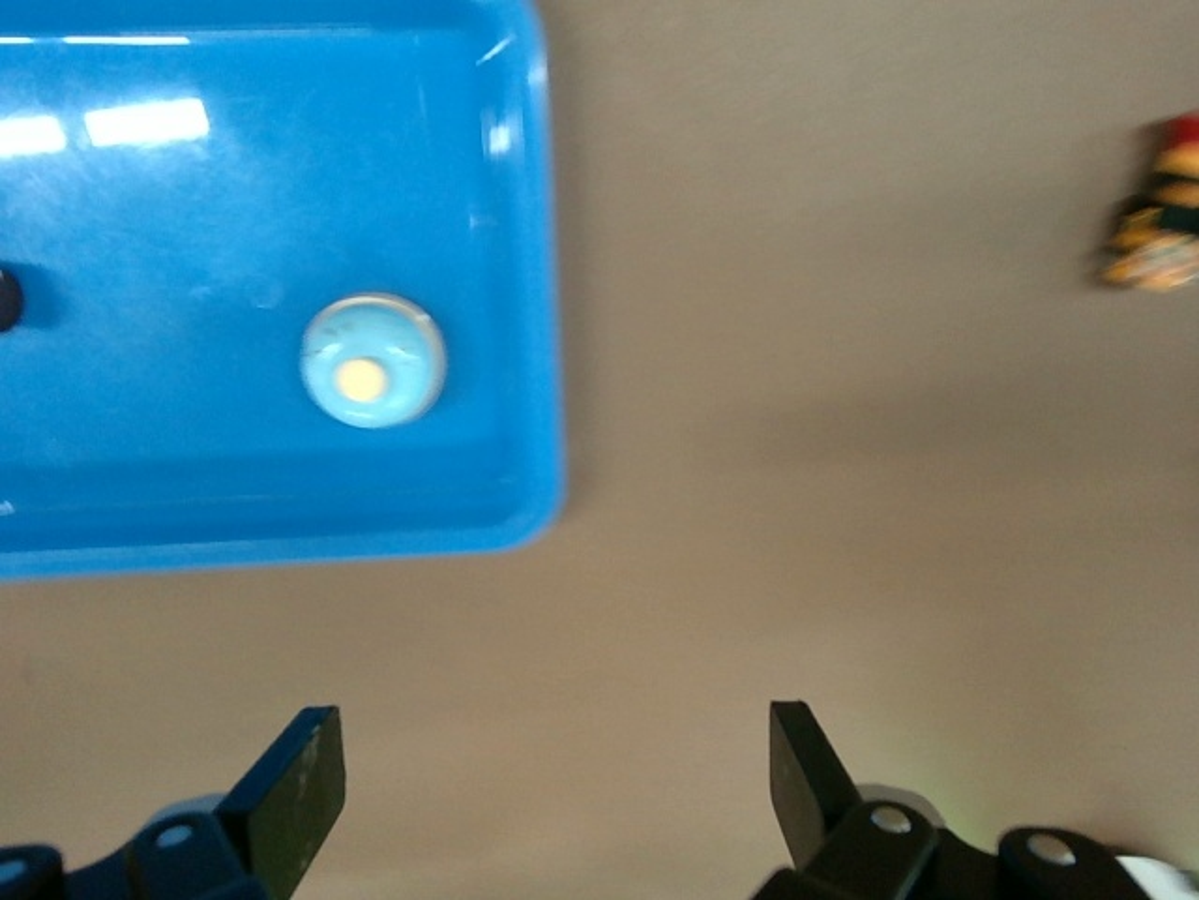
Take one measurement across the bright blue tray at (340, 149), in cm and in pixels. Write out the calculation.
Real size ≈ 24.7 cm
Edges: (25, 288), (553, 288)
Apparent size = 553 − 25 = 528 px
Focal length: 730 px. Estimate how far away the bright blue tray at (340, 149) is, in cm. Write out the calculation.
Distance = focal length × real size / apparent size = 730 × 24.7 / 528 = 34.1 cm
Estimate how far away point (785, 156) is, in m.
0.34
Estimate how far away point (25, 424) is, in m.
0.36
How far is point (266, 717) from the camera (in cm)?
43.4
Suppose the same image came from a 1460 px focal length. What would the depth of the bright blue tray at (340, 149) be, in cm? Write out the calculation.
Distance = focal length × real size / apparent size = 1460 × 24.7 / 528 = 68.3 cm
